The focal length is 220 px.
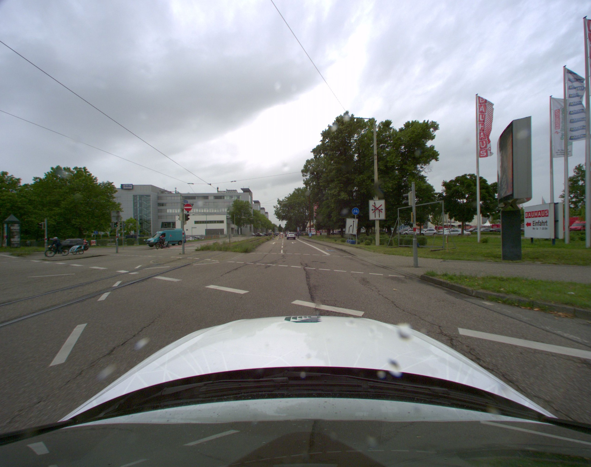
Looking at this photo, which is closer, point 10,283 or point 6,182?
point 10,283

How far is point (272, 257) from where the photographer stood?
42.1ft

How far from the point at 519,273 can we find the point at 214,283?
9465 mm

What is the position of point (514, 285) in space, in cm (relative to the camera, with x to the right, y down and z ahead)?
(471, 115, 484)

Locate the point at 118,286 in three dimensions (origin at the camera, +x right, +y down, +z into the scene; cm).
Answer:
(-524, 154, 640)

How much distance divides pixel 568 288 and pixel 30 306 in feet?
37.6

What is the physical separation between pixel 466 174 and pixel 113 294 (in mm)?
37319

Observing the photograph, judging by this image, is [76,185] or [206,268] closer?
[206,268]

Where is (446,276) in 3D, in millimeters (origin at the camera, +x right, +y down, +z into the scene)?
(4231, 1271, 6372)

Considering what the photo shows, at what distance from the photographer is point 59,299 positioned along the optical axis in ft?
17.1

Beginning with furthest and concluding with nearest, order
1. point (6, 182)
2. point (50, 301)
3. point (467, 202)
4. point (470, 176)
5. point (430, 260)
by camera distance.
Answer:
point (6, 182) → point (470, 176) → point (467, 202) → point (430, 260) → point (50, 301)

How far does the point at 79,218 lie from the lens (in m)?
42.0

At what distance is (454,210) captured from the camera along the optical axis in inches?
1178

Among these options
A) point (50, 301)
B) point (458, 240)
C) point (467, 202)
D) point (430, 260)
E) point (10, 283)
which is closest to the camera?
point (50, 301)

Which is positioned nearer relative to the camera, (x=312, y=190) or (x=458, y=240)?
(x=458, y=240)

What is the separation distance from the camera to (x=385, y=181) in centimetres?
3263

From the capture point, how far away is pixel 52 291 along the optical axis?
5.83m

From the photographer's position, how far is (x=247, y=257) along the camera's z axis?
13.2 metres

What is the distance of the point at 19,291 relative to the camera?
234 inches

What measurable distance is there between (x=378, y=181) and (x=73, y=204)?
55.3 metres

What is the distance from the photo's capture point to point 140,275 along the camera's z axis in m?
7.97

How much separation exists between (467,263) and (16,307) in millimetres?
13574

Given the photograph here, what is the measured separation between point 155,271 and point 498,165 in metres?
16.2
